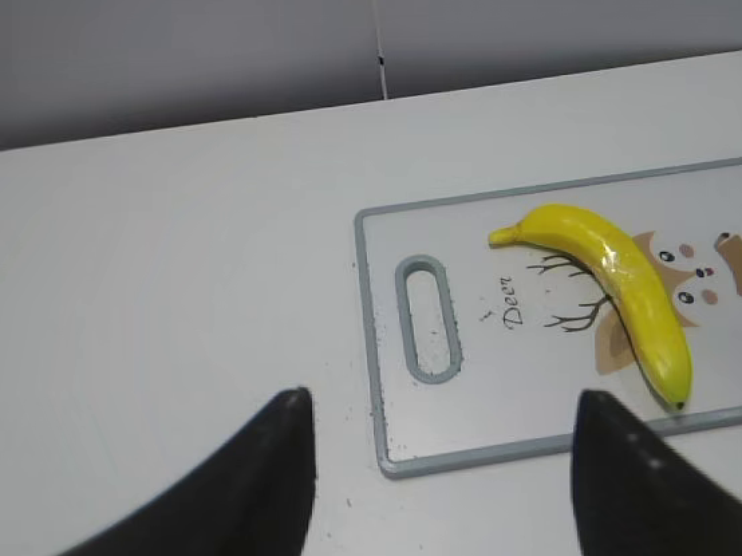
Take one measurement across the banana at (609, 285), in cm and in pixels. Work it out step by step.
Real span ≈ 16.1 cm
Edges: (529, 213), (690, 358)
Apparent span = √((690 − 529)² + (358 − 213)²) = 217 px
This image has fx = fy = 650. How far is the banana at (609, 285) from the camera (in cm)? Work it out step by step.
Distance = focal length × real span / apparent span = 650 × 16.1 / 217 = 48.2 cm
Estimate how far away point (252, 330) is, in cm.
50.9
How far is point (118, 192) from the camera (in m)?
0.611
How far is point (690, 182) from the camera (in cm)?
55.0
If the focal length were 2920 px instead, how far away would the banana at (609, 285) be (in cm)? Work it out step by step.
Distance = focal length × real span / apparent span = 2920 × 16.1 / 217 = 216.6 cm
